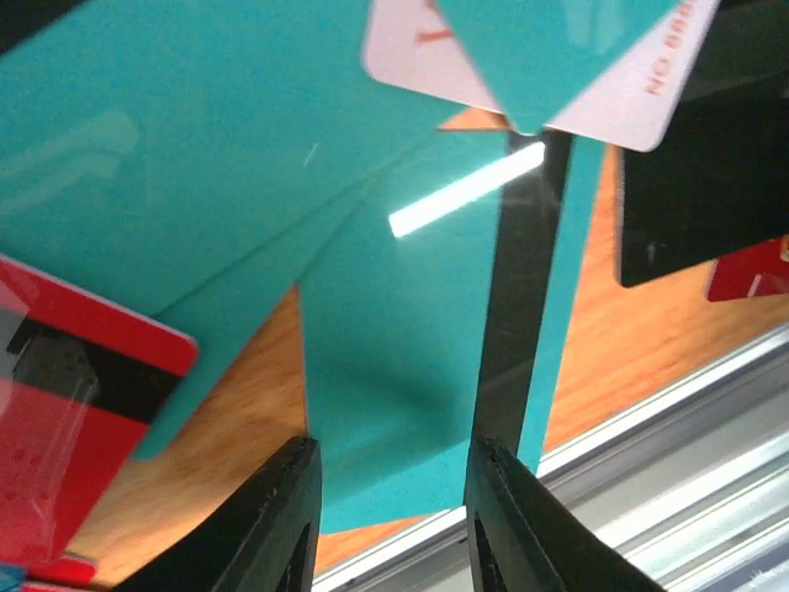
Would a move to the left bring the gripper in line with the red card at 752,271? Nope.
The gripper should point straight at the teal card at 538,52. How far must it move in each in-plane direction? Give it in inches. No need to be exact. Right 1 inch and up 3 inches.
The red card at 752,271 - up or down from the tool axis in the wrist image? Up.
